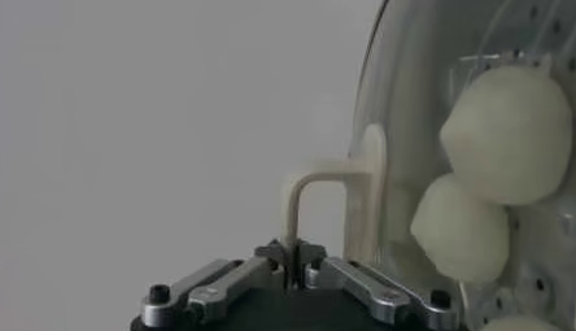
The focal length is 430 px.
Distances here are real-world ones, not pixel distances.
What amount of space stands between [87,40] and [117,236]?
248mm

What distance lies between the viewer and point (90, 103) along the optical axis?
0.512 meters

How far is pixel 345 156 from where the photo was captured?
21.88 inches

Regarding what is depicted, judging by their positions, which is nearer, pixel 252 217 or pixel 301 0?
pixel 301 0

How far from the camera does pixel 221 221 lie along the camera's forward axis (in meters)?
0.558

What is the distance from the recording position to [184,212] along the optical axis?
554 mm

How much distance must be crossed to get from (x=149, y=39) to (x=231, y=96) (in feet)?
0.397

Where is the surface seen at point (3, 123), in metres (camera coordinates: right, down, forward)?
(-0.351, -0.051, 0.506)

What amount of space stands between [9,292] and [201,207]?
0.267m

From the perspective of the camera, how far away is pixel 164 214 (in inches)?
21.75

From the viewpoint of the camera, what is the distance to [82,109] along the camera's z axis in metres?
0.512

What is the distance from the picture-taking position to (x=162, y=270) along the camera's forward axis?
1.842 ft

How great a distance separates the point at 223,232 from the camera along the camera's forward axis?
0.560 meters

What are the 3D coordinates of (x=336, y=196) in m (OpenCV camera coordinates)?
(0.062, 0.040, 0.562)

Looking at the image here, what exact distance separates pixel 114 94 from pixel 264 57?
19.0 centimetres

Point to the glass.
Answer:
(478, 21)

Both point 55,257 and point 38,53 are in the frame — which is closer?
point 38,53
